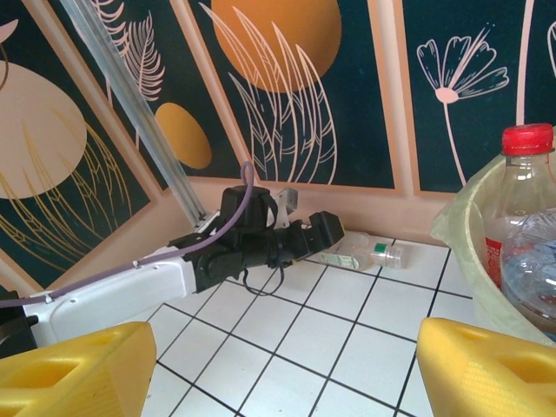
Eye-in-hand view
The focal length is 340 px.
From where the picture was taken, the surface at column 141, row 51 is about 714 millimetres away.
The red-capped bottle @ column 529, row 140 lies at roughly 238 millimetres from the camera.
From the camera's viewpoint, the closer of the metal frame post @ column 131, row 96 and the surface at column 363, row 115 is the surface at column 363, row 115.
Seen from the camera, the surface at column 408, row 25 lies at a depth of 433 millimetres.
